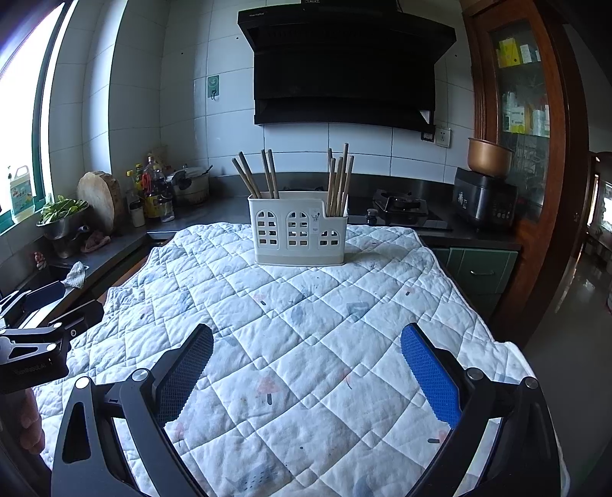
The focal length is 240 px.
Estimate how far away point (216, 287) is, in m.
0.418
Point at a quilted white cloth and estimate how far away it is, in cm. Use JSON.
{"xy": [306, 399], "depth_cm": 22.8}
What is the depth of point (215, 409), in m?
0.207
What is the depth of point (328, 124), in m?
1.035
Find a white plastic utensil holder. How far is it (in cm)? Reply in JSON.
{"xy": [294, 232], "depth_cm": 46.2}
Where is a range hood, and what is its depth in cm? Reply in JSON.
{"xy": [358, 62], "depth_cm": 78.6}
